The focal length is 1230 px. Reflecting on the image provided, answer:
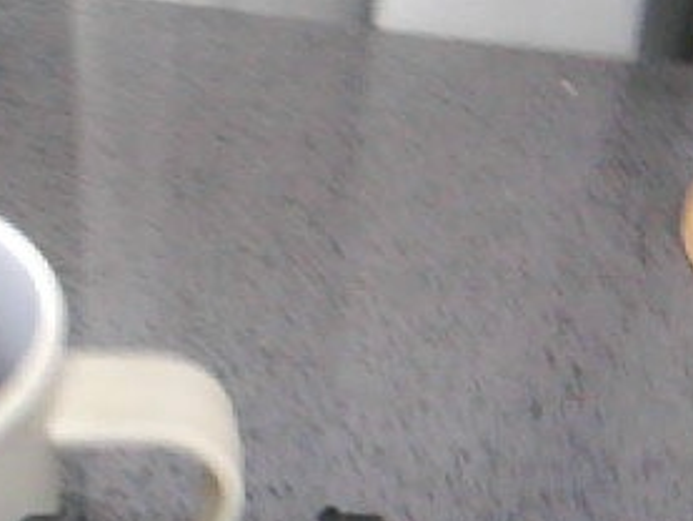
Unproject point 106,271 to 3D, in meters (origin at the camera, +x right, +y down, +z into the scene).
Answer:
(-0.068, 0.003, 0.346)

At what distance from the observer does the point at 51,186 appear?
38.6cm

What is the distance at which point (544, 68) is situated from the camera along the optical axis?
1.643 feet

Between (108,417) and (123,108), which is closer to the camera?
(108,417)

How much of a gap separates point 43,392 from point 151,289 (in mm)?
188

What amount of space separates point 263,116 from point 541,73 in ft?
0.393

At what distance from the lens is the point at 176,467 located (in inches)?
10.95

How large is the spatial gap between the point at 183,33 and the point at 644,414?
0.876ft

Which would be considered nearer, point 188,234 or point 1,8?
point 188,234

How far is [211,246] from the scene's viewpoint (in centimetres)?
36.5

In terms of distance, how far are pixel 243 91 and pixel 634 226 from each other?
0.150 meters

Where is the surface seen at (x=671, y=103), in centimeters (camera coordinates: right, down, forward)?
(12.0, -5.8, 48.3)

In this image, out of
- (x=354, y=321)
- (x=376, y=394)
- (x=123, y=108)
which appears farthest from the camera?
(x=123, y=108)

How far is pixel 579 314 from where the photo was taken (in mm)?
353

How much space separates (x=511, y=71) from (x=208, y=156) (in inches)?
5.67

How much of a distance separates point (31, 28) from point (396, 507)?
29.8 centimetres

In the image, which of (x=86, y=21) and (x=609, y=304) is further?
(x=86, y=21)

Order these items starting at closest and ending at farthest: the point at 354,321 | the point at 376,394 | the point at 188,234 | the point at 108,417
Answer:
the point at 108,417 < the point at 376,394 < the point at 354,321 < the point at 188,234

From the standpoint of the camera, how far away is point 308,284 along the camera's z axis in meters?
0.351

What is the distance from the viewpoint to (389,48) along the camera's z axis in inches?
20.03

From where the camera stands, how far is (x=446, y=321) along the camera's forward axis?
1.124ft

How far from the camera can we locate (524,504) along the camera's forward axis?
28.3 cm

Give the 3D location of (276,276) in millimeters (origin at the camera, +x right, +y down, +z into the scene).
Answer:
(-20, 5, 353)
